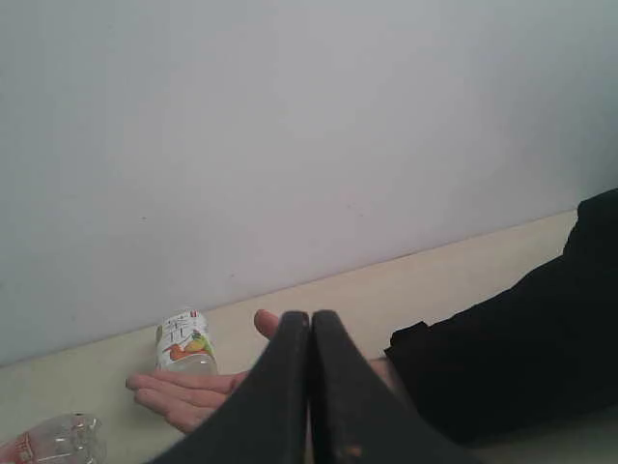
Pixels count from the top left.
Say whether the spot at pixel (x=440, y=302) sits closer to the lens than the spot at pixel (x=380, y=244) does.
Yes
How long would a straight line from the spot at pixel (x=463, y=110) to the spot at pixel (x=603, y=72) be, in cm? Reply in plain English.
Best guess: 19.4 cm.
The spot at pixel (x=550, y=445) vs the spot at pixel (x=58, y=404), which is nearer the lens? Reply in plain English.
It looks like the spot at pixel (x=550, y=445) is nearer.
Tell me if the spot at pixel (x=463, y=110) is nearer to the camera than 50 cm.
No
